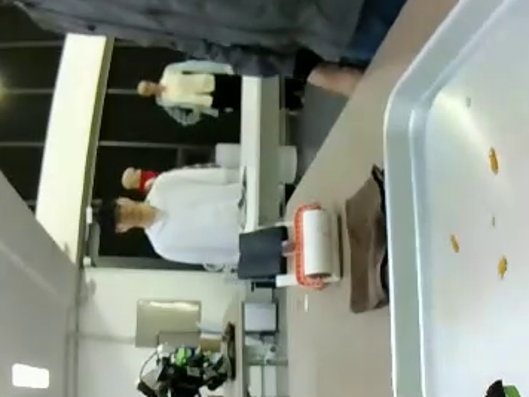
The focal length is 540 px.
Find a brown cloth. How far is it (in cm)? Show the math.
Position in the image: (367, 205)
Edge pixels: (363, 185), (370, 310)
Apparent span = √((370 - 363)² + (310 - 185)²) = 125 px
True span ≈ 16.6 cm
Distance = focal length × true span / apparent span = 540 × 16.6 / 125 = 71.7 cm
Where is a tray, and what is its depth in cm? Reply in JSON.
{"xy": [483, 98], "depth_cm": 43.2}
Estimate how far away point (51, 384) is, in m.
4.576
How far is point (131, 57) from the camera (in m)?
6.119
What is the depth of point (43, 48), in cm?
566.4
